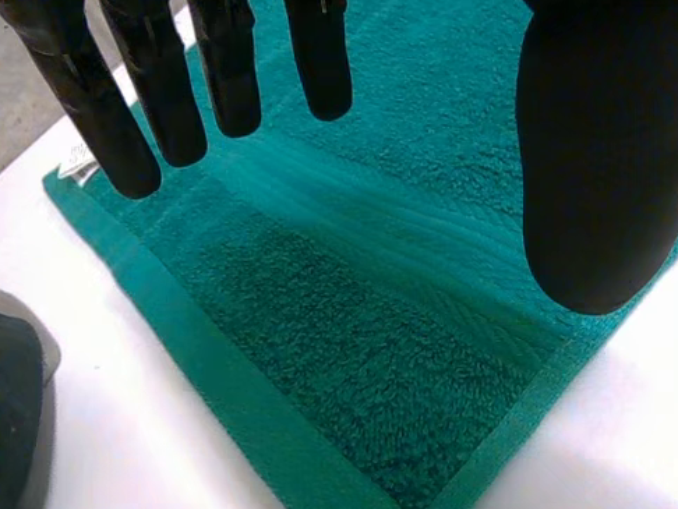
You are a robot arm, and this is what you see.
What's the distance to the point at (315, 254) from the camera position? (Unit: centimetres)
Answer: I'd say 19 centimetres.
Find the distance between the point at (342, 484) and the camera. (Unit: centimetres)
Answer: Roughly 13 centimetres.
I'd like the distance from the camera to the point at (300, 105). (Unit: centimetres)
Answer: Somewhere near 27 centimetres.
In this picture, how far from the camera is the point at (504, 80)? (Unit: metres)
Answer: Roughly 0.21 metres from the viewpoint.
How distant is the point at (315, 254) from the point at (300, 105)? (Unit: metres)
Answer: Approximately 0.10 metres.
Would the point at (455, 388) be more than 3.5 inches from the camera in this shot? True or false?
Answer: True
